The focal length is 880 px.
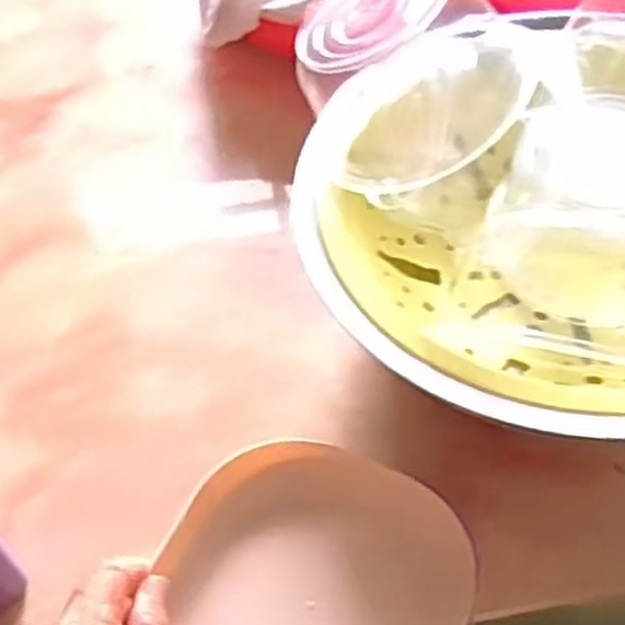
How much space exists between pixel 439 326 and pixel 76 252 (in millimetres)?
230

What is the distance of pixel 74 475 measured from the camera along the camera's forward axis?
1.484 ft

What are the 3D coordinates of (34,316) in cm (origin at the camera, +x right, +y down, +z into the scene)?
(-15.7, 0.3, 51.8)

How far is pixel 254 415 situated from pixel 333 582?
0.112 m

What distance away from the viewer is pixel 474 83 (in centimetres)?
44.8

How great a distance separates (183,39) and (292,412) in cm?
33.0

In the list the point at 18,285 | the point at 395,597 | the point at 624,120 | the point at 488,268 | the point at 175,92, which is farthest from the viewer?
the point at 175,92

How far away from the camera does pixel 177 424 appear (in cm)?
46.5

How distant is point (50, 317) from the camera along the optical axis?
1.695 feet

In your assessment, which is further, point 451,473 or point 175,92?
point 175,92

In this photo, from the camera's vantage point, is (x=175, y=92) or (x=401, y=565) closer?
(x=401, y=565)

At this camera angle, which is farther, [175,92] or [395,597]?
[175,92]

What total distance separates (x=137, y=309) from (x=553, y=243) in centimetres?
23.5

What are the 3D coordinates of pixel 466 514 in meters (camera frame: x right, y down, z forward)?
(0.074, 0.097, 0.411)

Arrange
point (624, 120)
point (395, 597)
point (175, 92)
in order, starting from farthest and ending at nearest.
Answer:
1. point (175, 92)
2. point (624, 120)
3. point (395, 597)

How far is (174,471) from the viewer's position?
0.449 m

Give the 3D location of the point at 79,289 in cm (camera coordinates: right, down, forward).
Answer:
(-13.4, -1.3, 52.6)

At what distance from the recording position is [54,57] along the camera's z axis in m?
0.661

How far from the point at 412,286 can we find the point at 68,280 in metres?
0.206

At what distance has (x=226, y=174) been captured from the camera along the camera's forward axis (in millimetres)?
577

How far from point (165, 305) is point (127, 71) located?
22.1 cm

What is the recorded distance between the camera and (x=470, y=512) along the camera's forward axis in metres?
0.413

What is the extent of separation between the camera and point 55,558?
42.3 cm
